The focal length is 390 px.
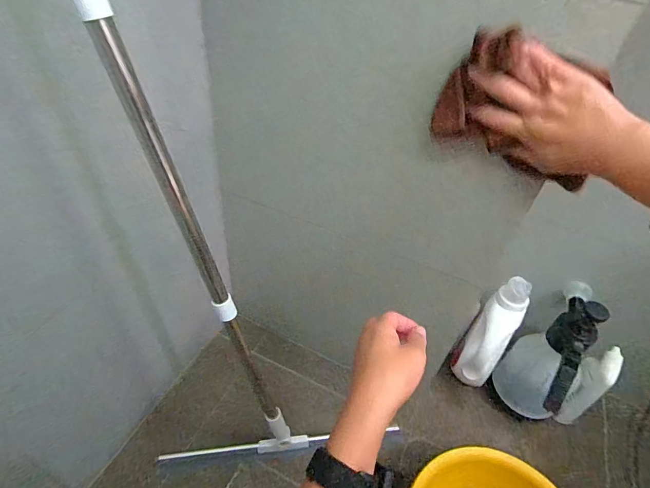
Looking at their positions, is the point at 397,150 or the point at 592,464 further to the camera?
the point at 592,464

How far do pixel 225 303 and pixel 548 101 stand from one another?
0.436 metres

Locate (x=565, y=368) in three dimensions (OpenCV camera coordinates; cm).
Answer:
(43.2, 22.3, 69.2)

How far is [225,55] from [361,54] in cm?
20.6

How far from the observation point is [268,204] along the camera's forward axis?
74.1 cm

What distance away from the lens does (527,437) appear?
86.1cm

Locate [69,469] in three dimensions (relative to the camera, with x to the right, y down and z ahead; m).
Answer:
(-0.425, 0.375, 0.642)

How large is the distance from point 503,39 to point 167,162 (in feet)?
1.182

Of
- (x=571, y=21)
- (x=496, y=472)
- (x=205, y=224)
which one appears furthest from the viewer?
(x=205, y=224)

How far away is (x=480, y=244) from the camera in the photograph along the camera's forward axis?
1.882 ft

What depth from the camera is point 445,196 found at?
544mm

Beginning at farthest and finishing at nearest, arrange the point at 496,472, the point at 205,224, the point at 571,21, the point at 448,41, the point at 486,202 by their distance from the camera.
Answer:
the point at 205,224 > the point at 496,472 > the point at 486,202 > the point at 448,41 > the point at 571,21

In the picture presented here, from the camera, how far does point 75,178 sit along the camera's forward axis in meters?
0.489

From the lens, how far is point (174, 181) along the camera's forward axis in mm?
394

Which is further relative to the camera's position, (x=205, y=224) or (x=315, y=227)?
(x=205, y=224)

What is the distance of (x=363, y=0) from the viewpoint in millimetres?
454

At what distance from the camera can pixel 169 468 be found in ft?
2.448

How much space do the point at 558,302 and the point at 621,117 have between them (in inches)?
22.32

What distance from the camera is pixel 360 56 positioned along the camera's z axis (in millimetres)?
496

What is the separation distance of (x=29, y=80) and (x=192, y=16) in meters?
0.232

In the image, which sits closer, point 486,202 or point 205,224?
point 486,202

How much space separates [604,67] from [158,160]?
1.489 ft

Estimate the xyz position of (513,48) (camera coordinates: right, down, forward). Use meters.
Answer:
(0.192, -0.199, 0.392)
